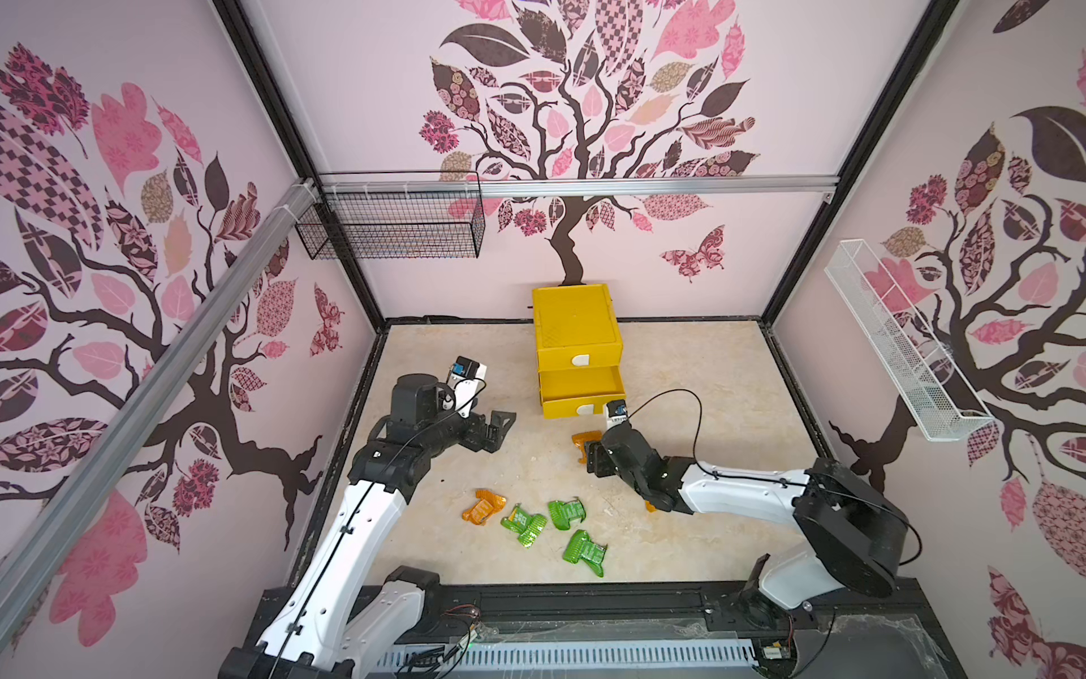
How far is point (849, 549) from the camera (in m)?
0.433
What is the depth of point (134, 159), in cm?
54.8
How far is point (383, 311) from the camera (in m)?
1.257
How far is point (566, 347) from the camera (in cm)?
87.9
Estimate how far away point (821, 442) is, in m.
1.026
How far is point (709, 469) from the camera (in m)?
0.602
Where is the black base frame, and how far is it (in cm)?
(865, 630), 73.2 cm
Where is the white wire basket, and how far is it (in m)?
(922, 377), 0.762 m
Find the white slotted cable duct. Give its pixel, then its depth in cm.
(460, 654), 70.9 cm
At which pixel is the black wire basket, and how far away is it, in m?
(350, 216), 1.070 m
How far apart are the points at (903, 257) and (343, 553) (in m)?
1.055
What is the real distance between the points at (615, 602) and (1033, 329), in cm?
77.8
